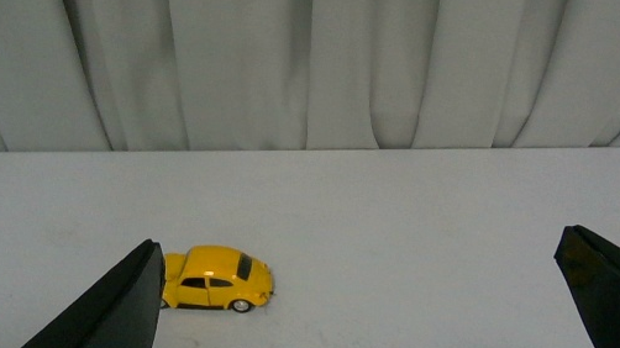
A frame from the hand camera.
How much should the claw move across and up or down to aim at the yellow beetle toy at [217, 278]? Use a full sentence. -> Getting the TCP in line with the yellow beetle toy at [217, 278] takes 0.073 m left and 0.220 m down.
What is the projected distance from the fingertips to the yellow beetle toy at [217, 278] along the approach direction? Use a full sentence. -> Only counting the approach direction, the yellow beetle toy at [217, 278] is forward of the fingertip plane by 0.198 m.
